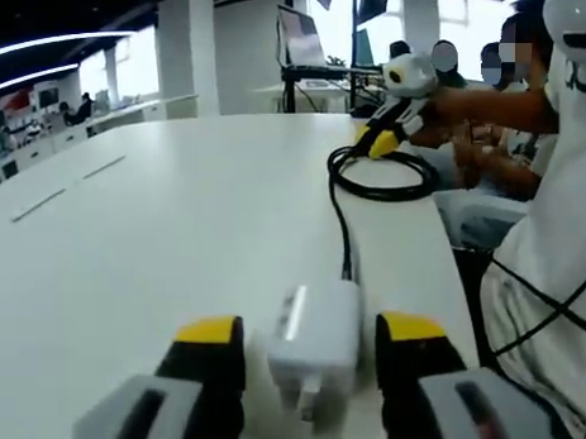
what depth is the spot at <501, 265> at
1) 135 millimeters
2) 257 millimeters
2
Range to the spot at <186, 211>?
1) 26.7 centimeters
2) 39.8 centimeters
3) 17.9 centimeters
1
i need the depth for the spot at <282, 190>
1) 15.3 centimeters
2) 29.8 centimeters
2
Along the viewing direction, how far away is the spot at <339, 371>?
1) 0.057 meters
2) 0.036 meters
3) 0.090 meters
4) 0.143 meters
3
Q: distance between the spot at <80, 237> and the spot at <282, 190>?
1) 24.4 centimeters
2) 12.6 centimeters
1
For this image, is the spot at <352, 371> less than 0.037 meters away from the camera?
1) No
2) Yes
1
